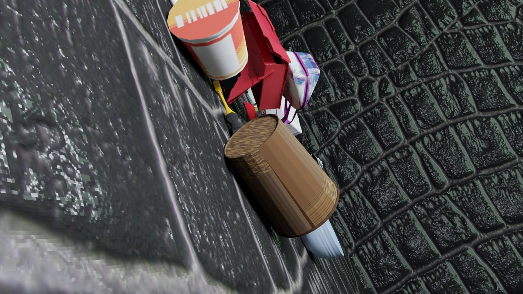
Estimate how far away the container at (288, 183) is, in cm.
60.7
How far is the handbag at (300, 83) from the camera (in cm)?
85.6
